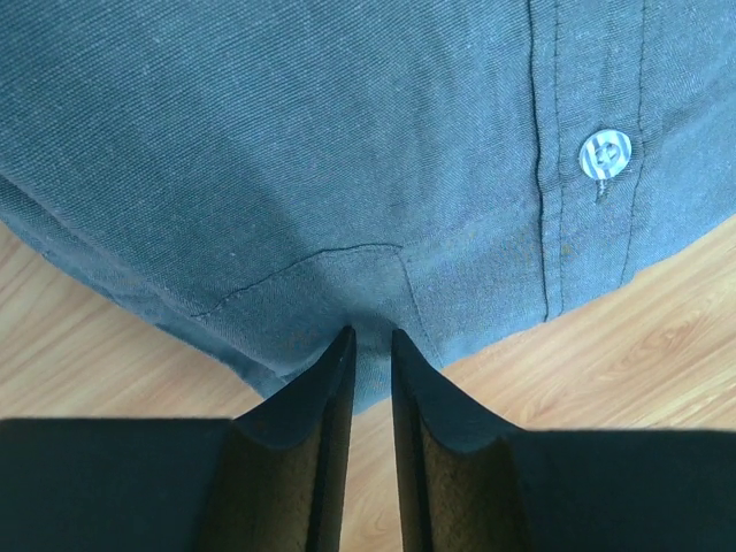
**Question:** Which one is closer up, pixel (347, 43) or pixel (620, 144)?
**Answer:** pixel (347, 43)

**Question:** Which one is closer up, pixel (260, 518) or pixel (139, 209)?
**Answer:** pixel (260, 518)

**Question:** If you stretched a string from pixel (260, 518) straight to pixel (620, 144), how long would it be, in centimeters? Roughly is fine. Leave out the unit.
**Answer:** 13

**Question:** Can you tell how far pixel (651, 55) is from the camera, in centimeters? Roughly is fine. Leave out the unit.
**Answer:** 11

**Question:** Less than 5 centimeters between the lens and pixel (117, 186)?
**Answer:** no

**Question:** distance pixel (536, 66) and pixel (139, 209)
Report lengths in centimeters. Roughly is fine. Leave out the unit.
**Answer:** 10

